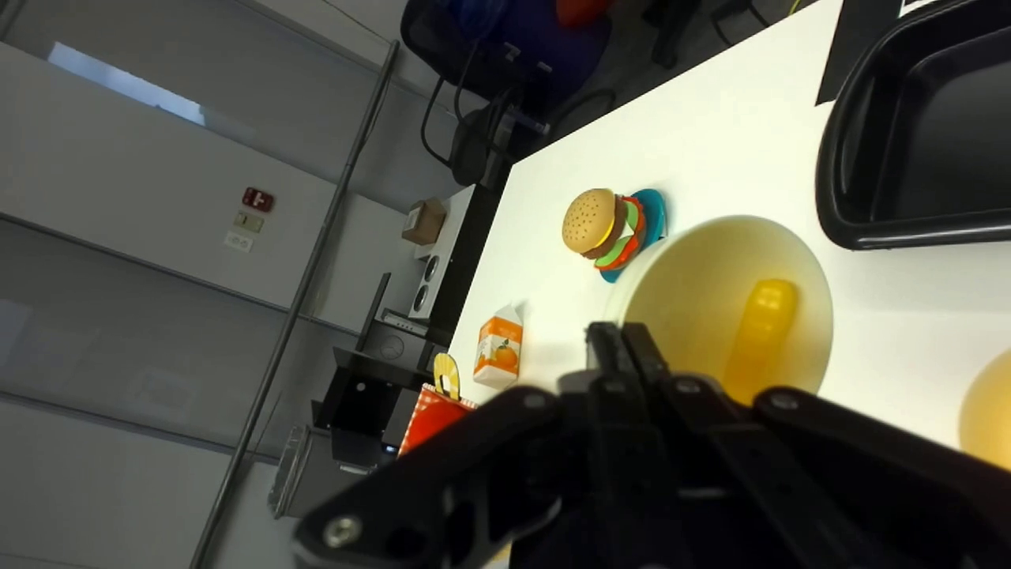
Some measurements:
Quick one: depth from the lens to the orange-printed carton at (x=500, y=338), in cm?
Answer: 68.8 centimeters.
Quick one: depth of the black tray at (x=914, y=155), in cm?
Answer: 34.7 centimeters.
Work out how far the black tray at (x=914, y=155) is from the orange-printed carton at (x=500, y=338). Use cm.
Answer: 44.7 centimeters.
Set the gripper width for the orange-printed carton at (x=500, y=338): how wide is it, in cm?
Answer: 5.2 centimeters.
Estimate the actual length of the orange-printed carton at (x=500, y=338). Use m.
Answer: 0.101 meters.
